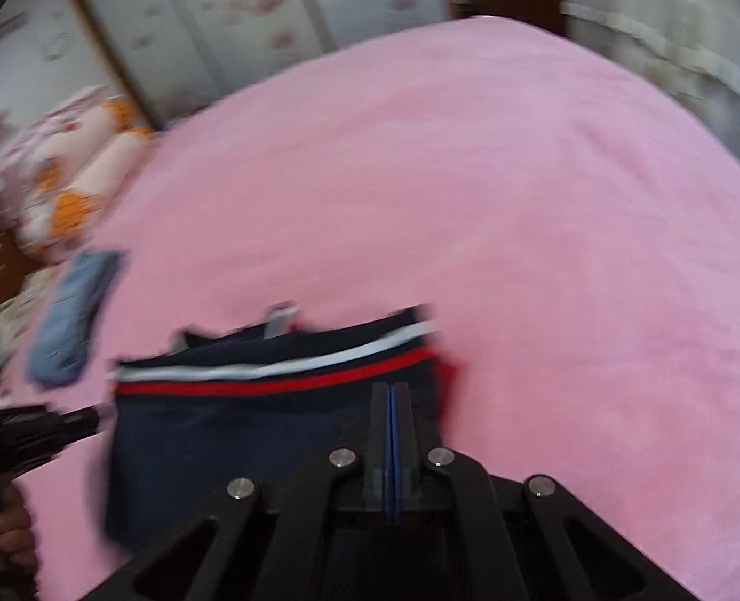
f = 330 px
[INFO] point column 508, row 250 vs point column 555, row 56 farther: point column 555, row 56
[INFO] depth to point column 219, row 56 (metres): 1.391
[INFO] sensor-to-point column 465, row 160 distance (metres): 0.298
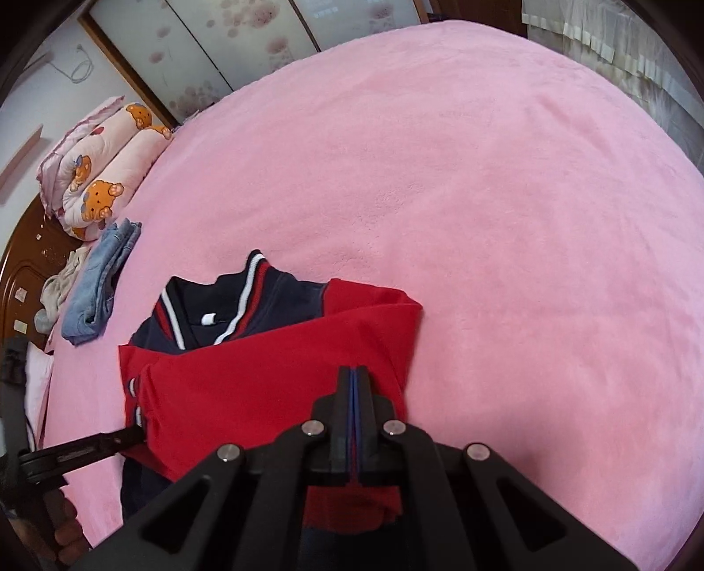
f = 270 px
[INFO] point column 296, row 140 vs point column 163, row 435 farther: point column 296, row 140
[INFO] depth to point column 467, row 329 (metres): 0.135
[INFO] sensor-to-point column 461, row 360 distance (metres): 0.128
